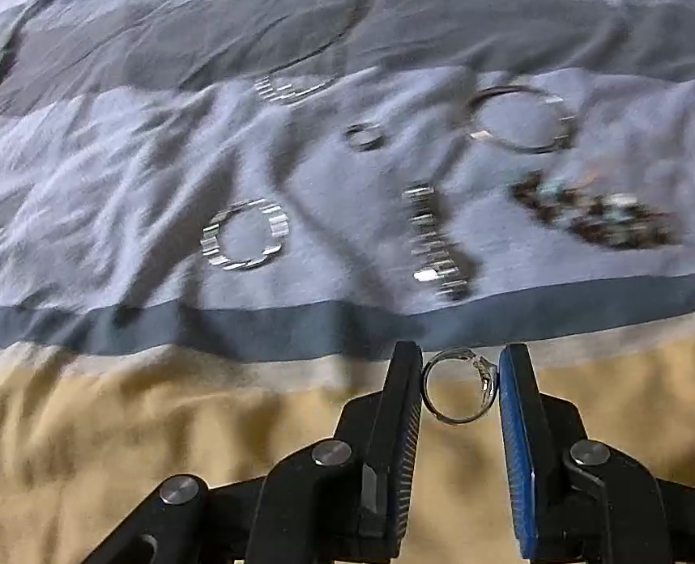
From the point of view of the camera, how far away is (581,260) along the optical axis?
0.705 ft

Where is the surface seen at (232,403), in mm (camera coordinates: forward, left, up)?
(190, 46, -47)

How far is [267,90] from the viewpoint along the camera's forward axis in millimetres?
311

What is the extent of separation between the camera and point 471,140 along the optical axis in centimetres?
27.0

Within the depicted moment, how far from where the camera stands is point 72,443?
0.183m

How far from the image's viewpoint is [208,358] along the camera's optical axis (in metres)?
0.202

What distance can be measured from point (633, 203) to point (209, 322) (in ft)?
0.719

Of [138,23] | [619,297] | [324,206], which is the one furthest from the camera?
[138,23]

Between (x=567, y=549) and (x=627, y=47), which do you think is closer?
(x=567, y=549)

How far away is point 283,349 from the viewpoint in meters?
0.205

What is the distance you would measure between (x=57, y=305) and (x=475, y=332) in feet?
0.664

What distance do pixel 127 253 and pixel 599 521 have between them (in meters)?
0.235

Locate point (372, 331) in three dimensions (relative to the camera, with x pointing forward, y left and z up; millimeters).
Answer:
(207, -10, -20)

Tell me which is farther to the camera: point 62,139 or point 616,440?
point 62,139

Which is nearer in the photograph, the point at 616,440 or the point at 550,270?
the point at 616,440

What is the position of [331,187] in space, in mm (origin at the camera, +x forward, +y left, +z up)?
(254, 9, 48)

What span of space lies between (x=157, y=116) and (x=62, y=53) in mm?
195

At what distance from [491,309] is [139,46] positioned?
0.355 meters

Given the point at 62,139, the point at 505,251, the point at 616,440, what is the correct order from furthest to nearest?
the point at 62,139 > the point at 505,251 > the point at 616,440

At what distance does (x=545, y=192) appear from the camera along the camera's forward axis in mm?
240

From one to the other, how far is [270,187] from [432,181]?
0.278 feet

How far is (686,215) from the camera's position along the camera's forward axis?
0.746 ft

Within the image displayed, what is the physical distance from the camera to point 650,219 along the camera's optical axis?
225 millimetres
